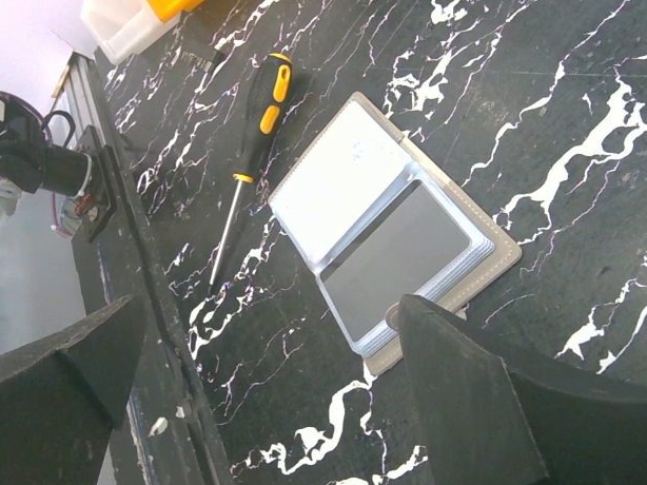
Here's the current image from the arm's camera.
What's the end-to-end length of the yellow-black handle seen at (x=271, y=80) (millimeters)?
Answer: close to 101 mm
Is the breadth of the yellow-black handle seen at (x=271, y=80) smaller than 10 mm? Write 1 for yes and 0 for no.
Answer: 0
What distance separates the yellow-black handle seen at (x=271, y=80) from the camera (millimeters)?
Answer: Maybe 352 mm.
